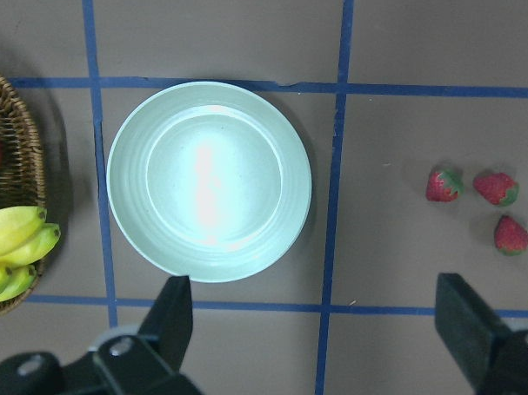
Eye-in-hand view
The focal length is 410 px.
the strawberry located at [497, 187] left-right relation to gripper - Right.
